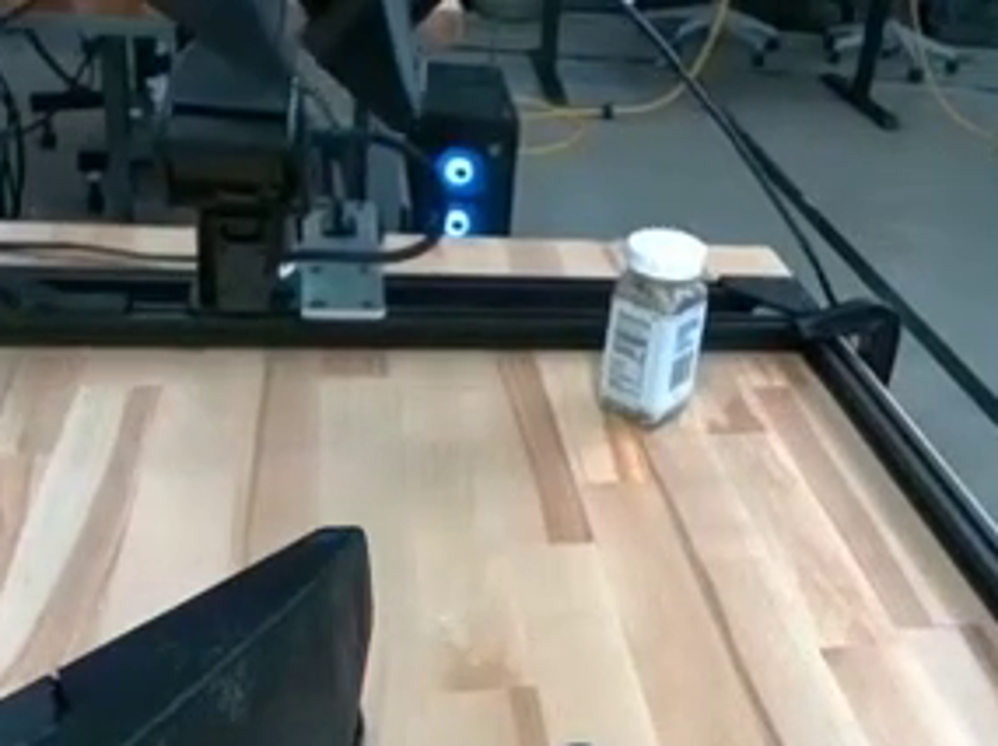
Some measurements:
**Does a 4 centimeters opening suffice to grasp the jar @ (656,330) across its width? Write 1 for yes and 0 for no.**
0

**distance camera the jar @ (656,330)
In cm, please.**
About 64.3 centimeters.

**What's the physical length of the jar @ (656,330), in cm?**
About 11.0 centimeters.

